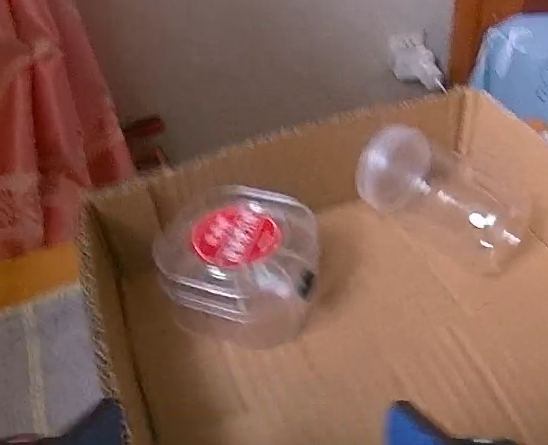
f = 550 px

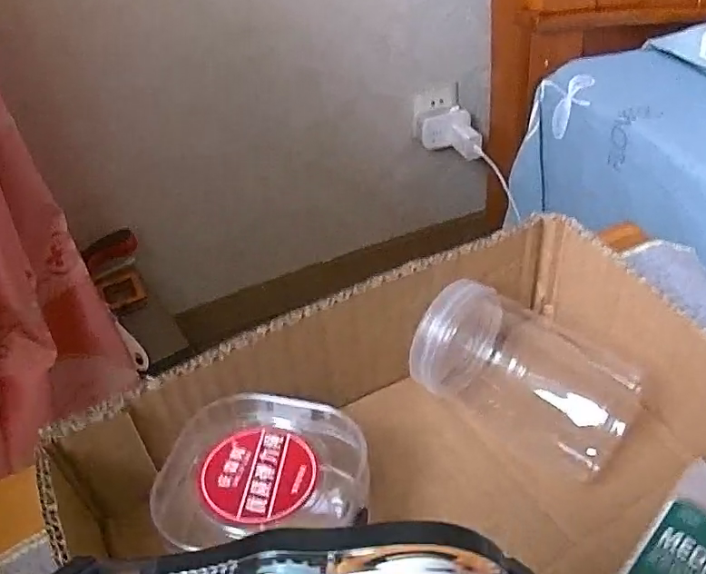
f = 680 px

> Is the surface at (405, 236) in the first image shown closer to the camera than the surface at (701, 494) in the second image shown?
No.
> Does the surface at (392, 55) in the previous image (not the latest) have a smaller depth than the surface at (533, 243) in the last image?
No.
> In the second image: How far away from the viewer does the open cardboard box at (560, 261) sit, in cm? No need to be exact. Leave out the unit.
31
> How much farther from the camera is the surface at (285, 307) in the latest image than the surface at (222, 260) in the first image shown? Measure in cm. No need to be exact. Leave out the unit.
85
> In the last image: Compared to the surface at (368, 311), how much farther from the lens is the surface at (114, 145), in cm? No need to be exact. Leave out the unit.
59
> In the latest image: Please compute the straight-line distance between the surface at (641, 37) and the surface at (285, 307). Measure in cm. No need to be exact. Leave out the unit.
72
